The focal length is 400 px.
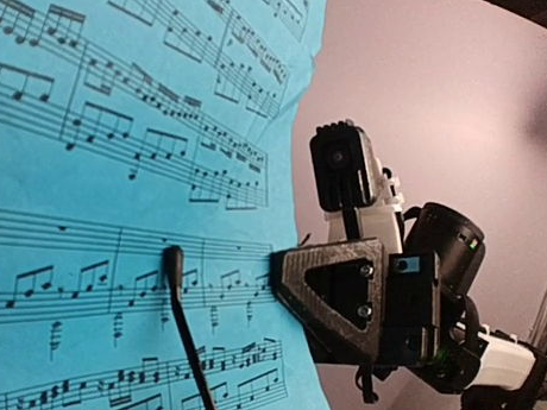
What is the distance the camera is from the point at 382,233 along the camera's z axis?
0.239 metres

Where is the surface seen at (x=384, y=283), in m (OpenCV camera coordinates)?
(0.060, 0.041, 0.205)

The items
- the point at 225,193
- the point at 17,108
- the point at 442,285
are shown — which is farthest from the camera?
the point at 442,285

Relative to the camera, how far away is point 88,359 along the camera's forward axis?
0.091m

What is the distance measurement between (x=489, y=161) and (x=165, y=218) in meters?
0.597

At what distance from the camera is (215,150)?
135mm

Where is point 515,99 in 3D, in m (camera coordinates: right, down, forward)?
(0.394, -0.178, 0.560)

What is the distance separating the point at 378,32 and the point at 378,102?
11.1 centimetres

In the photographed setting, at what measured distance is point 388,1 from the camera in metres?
0.554

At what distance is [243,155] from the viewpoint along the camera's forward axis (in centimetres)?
14.7

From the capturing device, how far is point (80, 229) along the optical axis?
0.302 ft

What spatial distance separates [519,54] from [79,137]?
0.687m

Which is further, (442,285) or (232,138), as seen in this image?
(442,285)

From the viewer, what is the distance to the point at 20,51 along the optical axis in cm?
7.3

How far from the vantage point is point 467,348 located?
11.21 inches

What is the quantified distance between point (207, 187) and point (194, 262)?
0.083 feet

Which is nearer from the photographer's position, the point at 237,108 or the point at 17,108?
the point at 17,108
